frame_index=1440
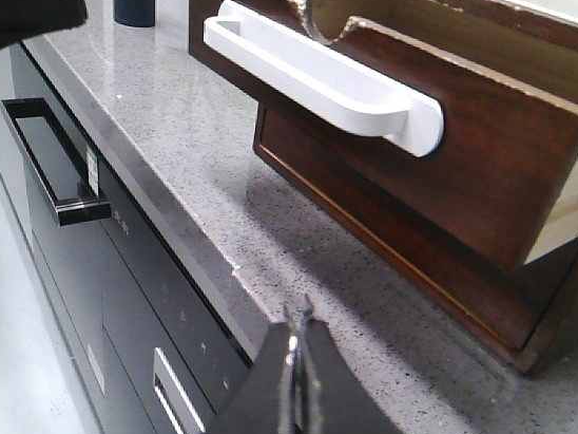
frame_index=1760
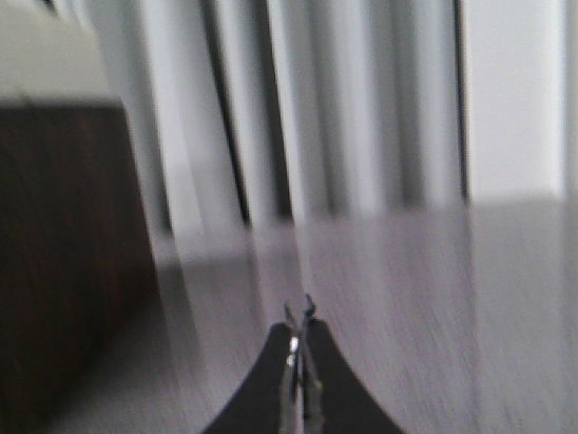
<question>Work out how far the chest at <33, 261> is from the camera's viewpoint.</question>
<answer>0.310 meters.</answer>
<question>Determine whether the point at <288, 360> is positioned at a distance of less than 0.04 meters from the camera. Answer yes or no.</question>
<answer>No.</answer>
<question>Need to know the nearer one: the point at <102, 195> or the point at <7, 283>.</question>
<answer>The point at <7, 283>.</answer>
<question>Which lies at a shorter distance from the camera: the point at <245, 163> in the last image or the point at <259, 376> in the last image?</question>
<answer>The point at <259, 376> in the last image.</answer>
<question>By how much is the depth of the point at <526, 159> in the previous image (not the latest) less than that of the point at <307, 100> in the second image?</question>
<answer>0.525 meters.</answer>
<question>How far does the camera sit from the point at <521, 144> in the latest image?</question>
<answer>0.756 meters.</answer>
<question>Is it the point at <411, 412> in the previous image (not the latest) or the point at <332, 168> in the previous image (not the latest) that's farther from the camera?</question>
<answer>The point at <332, 168> in the previous image (not the latest).</answer>
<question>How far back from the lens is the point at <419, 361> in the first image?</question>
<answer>0.341 meters.</answer>
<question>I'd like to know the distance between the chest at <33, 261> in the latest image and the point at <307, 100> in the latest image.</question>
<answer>0.505 meters.</answer>
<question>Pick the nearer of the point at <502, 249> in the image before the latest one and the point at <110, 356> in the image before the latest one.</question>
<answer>The point at <502, 249> in the image before the latest one.</answer>
